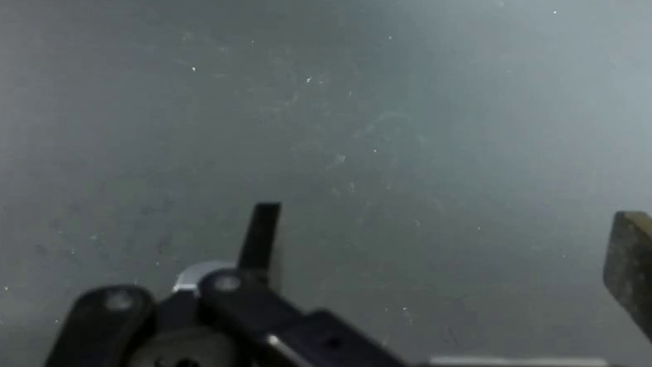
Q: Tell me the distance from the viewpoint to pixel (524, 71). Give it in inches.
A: 19.3
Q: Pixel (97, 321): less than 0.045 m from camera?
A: no
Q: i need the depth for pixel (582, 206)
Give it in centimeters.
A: 51.4
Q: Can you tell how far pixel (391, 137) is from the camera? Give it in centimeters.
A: 51.4
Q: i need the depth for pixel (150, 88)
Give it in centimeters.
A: 52.3
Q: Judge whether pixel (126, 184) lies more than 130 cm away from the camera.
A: no
